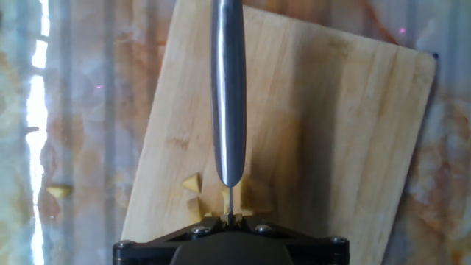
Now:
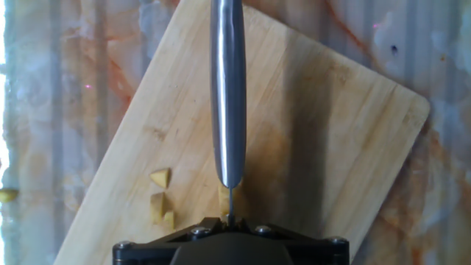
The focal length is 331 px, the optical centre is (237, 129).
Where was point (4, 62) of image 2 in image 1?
[56, 66]
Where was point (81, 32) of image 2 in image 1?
[133, 36]
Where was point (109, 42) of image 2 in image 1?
[160, 47]
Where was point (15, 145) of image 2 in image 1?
[69, 144]
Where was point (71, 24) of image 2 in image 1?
[123, 29]
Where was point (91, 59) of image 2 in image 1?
[143, 63]
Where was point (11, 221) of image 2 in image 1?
[65, 216]
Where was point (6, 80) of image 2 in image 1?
[61, 82]
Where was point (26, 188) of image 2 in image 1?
[79, 184]
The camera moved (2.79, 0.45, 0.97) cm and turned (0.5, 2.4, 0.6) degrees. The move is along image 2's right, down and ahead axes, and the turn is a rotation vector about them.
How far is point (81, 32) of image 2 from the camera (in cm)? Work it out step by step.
Match in image 1: (133, 36)
Lens distortion: small
Without the rotation = (133, 36) rotated by (-0.5, -2.4, -0.6) degrees = (117, 39)
Shift in x = 117 - 81 = 36 px
Pixels from centre = 117 - 237 = -120 px
Depth = (focal length * move right - pixels from centre * move ahead) / shift = (331 * 2.79 - (-120) * 0.97) / 36 = (923.49 - (-116.4)) / 36 = 1039.89 / 36 = 28.9 cm
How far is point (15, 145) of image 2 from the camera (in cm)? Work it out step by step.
Match in image 1: (69, 144)
Lens distortion: small
Without the rotation = (69, 144) rotated by (-0.5, -2.4, -0.6) degrees = (51, 149)
Shift in x = 51 - 15 = 36 px
Pixels from centre = 51 - 237 = -186 px
Depth = (focal length * move right - pixels from centre * move ahead) / shift = (331 * 2.79 - (-186) * 0.97) / 36 = (923.49 - (-180.42)) / 36 = 1103.91 / 36 = 30.7 cm
